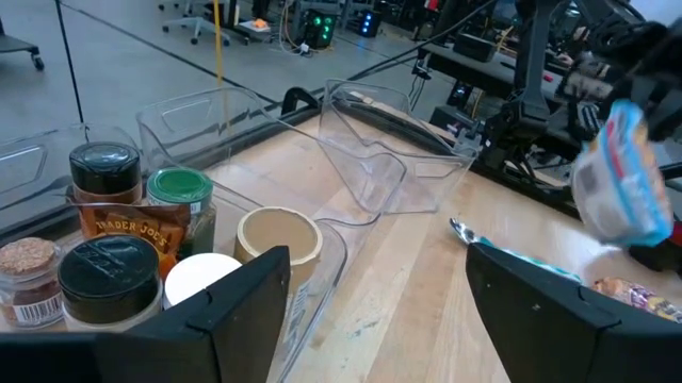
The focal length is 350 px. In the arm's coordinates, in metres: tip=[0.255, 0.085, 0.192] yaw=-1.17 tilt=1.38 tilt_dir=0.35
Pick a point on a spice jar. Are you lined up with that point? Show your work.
Spice jar: pixel (29, 256)
Spot straight below the gripper: below the image
Error right in the image ≈ -0.191 m
Error up in the image ≈ 0.088 m
Image right, in the arm's axes = (cos(yaw), sin(yaw)) = (cos(-1.17), sin(-1.17)) = (0.390, -0.921)
Image up, in the arm's axes = (-sin(yaw), cos(yaw)) = (0.921, 0.390)
Move = error right × image right + error up × image up = -0.191 × (0.390, -0.921) + 0.088 × (0.921, 0.390) = (0.007, 0.210) m
Target = tip + move = (0.255, 0.085) + (0.007, 0.210) = (0.262, 0.295) m
Distance to move = √(0.007² + 0.210²) = 0.210 m
Lined up (within 0.02 m)? 0.210 ≥ 0.02, so no
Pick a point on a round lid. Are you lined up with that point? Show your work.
Round lid: pixel (110, 265)
Spot straight below the gripper: below the image
Error right in the image ≈ -0.113 m
Error up in the image ≈ 0.049 m
Image right, in the arm's axes = (cos(yaw), sin(yaw)) = (cos(-1.17), sin(-1.17)) = (0.390, -0.921)
Image up, in the arm's axes = (-sin(yaw), cos(yaw)) = (0.921, 0.390)
Move = error right × image right + error up × image up = -0.113 × (0.390, -0.921) + 0.049 × (0.921, 0.390) = (0.001, 0.123) m
Target = tip + move = (0.255, 0.085) + (0.001, 0.123) = (0.256, 0.208) m
Distance to move = √(0.001² + 0.123²) = 0.123 m
Lined up (within 0.02 m)? 0.123 ≥ 0.02, so no
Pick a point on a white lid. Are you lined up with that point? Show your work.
White lid: pixel (205, 267)
Spot straight below the gripper: below the image
Error right in the image ≈ -0.068 m
Error up in the image ≈ 0.062 m
Image right, in the arm's axes = (cos(yaw), sin(yaw)) = (cos(-1.17), sin(-1.17)) = (0.390, -0.921)
Image up, in the arm's axes = (-sin(yaw), cos(yaw)) = (0.921, 0.390)
Move = error right × image right + error up × image up = -0.068 × (0.390, -0.921) + 0.062 × (0.921, 0.390) = (0.031, 0.087) m
Target = tip + move = (0.255, 0.085) + (0.031, 0.087) = (0.286, 0.172) m
Distance to move = √(0.031² + 0.087²) = 0.092 m
Lined up (within 0.02 m)? 0.092 ≥ 0.02, so no
